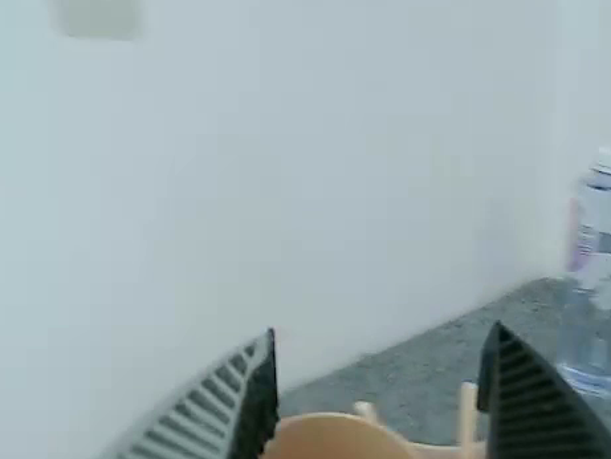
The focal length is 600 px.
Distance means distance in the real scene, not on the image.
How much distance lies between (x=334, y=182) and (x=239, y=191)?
10.0cm

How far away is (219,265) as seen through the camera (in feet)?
1.691

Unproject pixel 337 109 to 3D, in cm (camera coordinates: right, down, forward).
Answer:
(2.9, -10.9, 54.4)

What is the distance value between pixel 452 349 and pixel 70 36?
46.6 cm

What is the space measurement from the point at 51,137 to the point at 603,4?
0.566 metres

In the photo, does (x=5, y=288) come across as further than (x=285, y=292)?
No

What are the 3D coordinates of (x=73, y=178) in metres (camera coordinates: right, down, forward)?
(-0.163, -0.036, 0.434)

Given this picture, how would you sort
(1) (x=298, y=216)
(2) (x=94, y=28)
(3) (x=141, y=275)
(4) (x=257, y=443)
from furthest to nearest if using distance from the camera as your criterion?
(1) (x=298, y=216) > (3) (x=141, y=275) > (2) (x=94, y=28) > (4) (x=257, y=443)

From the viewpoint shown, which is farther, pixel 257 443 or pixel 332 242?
pixel 332 242

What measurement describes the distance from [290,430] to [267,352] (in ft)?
0.522

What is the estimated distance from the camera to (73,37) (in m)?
0.414

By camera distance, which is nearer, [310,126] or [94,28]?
[94,28]

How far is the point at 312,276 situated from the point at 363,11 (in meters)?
0.247

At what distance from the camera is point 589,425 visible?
0.092 m

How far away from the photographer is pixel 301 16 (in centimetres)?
50.3

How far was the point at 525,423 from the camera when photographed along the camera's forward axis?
0.095 meters

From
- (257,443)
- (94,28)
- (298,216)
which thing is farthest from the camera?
(298,216)

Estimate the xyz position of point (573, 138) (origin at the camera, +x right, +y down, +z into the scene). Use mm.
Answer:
(321, -109, 705)

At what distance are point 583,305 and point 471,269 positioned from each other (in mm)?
182

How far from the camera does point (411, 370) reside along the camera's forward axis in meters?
0.608

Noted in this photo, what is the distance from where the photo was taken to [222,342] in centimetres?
53.6

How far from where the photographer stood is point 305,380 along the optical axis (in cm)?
60.0

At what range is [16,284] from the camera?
0.429m
